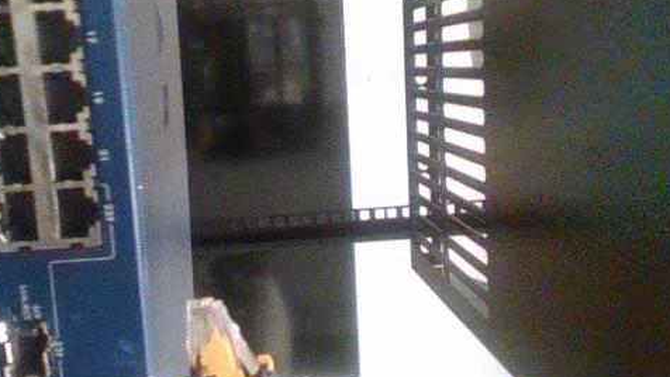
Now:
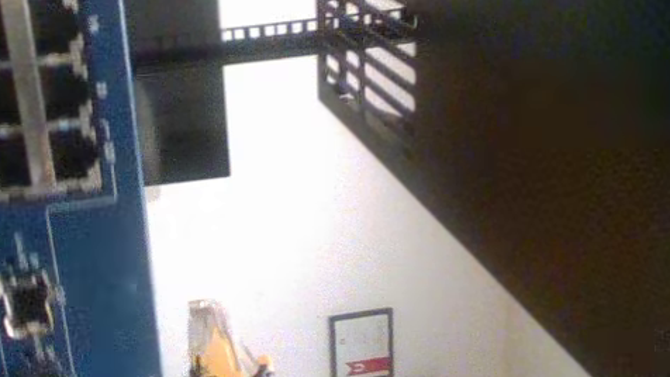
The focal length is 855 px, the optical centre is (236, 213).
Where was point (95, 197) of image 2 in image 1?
[94, 254]
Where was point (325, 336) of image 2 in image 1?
out of view
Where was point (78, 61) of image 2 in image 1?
[83, 129]
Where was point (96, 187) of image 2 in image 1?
[96, 244]
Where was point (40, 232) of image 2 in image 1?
[43, 286]
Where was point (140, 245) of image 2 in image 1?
[132, 304]
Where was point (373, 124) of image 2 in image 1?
[455, 283]
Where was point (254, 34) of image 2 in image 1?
[364, 216]
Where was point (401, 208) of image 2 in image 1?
out of view
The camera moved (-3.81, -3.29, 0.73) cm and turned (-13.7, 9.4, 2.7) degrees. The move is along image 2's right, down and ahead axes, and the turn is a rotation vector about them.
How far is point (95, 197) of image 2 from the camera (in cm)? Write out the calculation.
Match in image 1: (94, 254)
Lens distortion: small
Corrected for the turn = (94, 254) rotated by (13.7, -9.4, -2.7) degrees = (-63, 55)
Parallax in x = -63 - 95 = -158 px
Pixels from centre = -63 - 236 = -299 px
Depth = (focal length * move right - pixels from centre * move ahead) / parallax = (855 * (-3.81) - (-299) * 0.73) / (-158) = (-3257.55 - (-218.27)) / (-158) = -3039.28 / (-158) = 19.2 cm
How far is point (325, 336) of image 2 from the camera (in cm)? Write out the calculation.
Match in image 1: out of view, so can't triangulate
Estimated depth: about 388.8 cm
